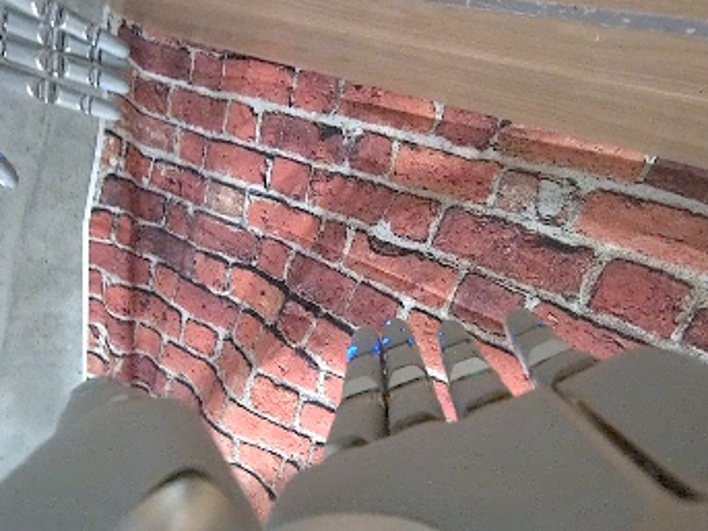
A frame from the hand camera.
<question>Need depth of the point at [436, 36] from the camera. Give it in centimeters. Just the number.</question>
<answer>46.6</answer>
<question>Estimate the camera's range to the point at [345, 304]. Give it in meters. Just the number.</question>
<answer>0.689</answer>
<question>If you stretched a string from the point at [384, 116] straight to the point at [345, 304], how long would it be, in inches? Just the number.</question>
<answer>10.9</answer>
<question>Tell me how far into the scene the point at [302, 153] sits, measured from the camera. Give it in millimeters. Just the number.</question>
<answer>845</answer>
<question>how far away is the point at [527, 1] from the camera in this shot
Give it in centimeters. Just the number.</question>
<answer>35.0</answer>
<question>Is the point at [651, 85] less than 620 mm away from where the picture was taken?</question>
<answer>yes</answer>
